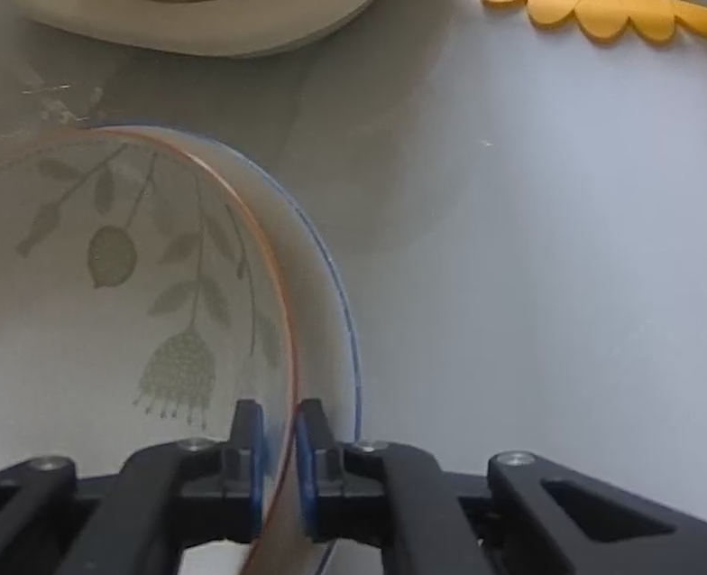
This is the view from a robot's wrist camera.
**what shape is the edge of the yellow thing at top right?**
Scalloped, with rounded lobes

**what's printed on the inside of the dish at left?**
Grey-green leafy stems with hanging flower or seed-pod shapes are printed on it.

**Judge whether the blue-rimmed plate located at x=336, y=293 lies more than 10 centimetres away from the camera. (yes/no)**
Yes

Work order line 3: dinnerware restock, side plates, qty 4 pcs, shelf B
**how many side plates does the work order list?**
4 pcs

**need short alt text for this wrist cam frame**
Gripper at the rim of stacked dishes

